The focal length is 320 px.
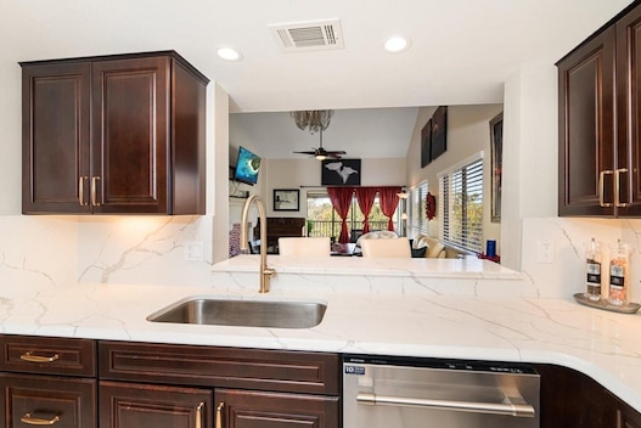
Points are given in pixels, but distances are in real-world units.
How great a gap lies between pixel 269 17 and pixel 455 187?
3393 mm

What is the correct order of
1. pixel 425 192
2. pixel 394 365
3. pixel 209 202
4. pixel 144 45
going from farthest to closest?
1. pixel 425 192
2. pixel 209 202
3. pixel 144 45
4. pixel 394 365

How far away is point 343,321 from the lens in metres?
1.25

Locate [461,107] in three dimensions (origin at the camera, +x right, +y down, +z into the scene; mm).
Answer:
(1579, -1184, 3598)

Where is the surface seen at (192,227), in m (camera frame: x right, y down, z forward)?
(-0.71, 0.08, 1.84)

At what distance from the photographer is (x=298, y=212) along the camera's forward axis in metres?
8.00

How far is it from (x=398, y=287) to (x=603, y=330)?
81 cm

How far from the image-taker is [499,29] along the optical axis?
1319mm

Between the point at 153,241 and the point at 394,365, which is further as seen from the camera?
the point at 153,241

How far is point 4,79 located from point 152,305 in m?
1.30

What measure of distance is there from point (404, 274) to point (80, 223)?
187 centimetres

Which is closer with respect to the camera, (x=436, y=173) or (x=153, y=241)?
(x=153, y=241)

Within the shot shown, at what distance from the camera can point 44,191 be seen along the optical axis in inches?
64.6

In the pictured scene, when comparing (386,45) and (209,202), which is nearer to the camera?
(386,45)

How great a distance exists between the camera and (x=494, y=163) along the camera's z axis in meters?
2.74

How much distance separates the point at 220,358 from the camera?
112 cm

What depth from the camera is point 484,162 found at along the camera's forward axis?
295 cm

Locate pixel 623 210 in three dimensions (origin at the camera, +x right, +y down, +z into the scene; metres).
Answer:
(1.09, -0.01, 1.14)

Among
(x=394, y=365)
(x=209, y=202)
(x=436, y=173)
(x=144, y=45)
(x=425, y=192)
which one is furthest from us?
(x=425, y=192)

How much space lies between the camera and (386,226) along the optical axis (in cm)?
813

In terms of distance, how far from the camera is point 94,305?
4.81 ft

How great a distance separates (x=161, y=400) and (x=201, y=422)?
164mm

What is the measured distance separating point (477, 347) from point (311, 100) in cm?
166
